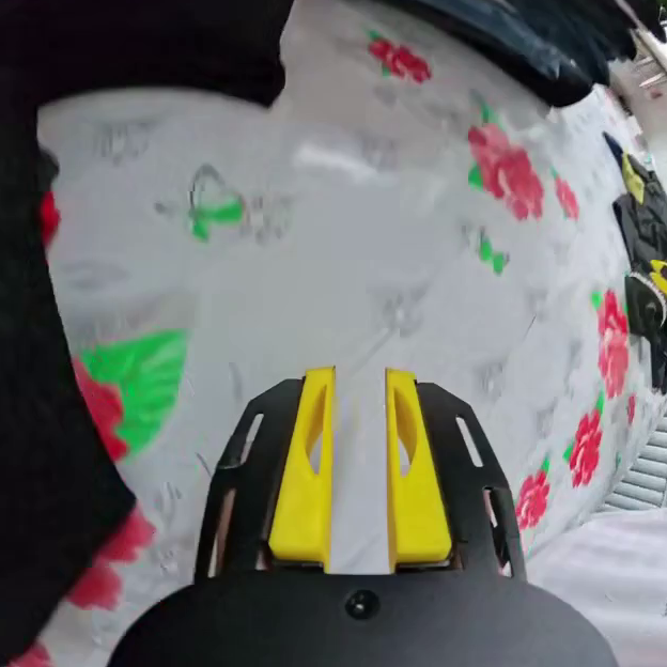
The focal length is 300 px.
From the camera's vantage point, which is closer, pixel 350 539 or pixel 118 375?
pixel 118 375

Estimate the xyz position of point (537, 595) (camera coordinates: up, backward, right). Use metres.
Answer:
(-0.051, -0.035, 0.040)

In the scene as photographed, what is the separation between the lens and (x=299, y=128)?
22.2 cm

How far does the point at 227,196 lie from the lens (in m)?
0.196

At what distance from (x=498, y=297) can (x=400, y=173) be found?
16.2 centimetres

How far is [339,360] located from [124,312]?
14.9cm

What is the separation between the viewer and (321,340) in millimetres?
213

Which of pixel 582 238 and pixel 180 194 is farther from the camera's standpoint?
pixel 582 238

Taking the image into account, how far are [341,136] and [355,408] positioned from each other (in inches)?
9.05

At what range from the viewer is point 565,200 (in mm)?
390

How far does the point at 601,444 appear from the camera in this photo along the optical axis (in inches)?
15.38

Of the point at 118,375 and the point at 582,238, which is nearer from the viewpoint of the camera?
the point at 118,375

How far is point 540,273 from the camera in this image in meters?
0.328

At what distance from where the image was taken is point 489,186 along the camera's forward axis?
11.98 inches

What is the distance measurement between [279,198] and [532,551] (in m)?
0.525

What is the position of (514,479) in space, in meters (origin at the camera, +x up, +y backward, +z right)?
(-0.168, -0.284, 0.212)

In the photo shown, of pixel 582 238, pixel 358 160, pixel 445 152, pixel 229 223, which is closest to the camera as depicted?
pixel 229 223

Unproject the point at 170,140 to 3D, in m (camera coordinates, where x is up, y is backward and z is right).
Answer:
(0.144, -0.182, -0.123)

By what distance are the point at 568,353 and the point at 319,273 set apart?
369 millimetres

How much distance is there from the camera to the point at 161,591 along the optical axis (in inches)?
5.81

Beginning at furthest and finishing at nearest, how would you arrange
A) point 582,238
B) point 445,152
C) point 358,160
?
point 582,238 > point 445,152 > point 358,160

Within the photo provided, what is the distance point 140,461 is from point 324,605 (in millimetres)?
172

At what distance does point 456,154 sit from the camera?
290mm
